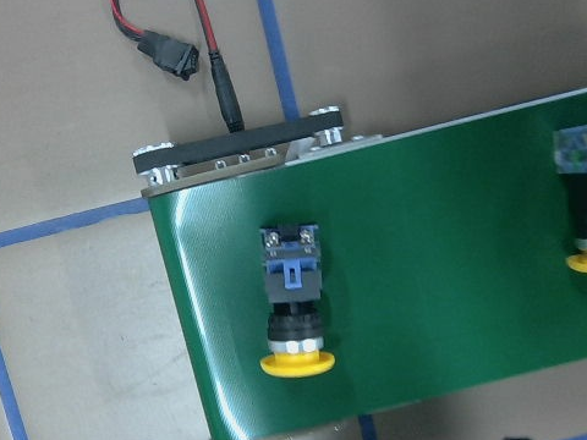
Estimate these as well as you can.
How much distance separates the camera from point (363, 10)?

The depth is 14.9in.

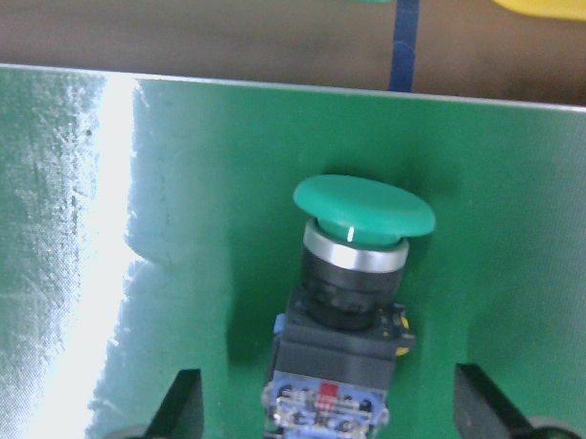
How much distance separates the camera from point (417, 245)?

The depth is 5.5in.

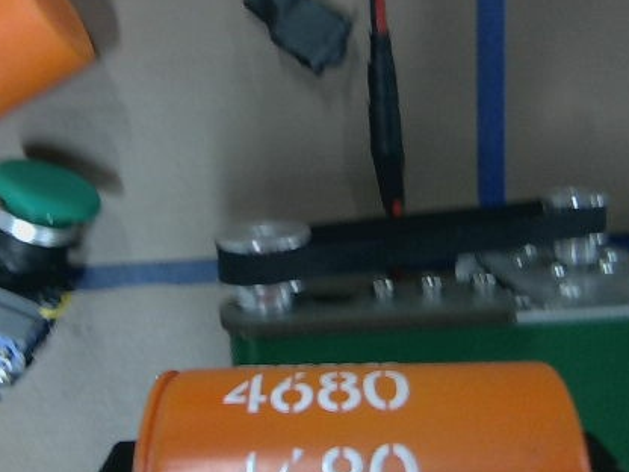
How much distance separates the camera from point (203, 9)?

The depth is 9.5in.

